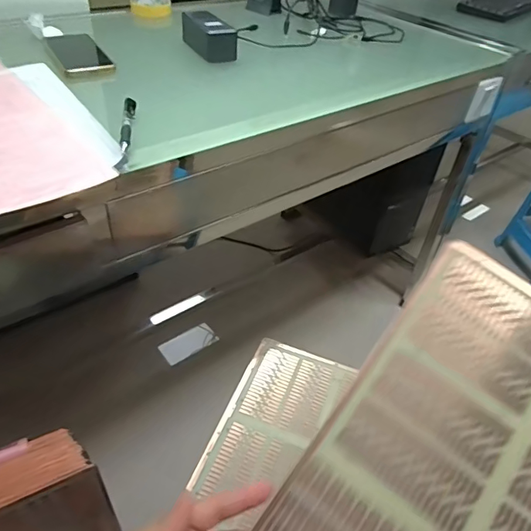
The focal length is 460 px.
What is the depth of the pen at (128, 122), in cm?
54.9
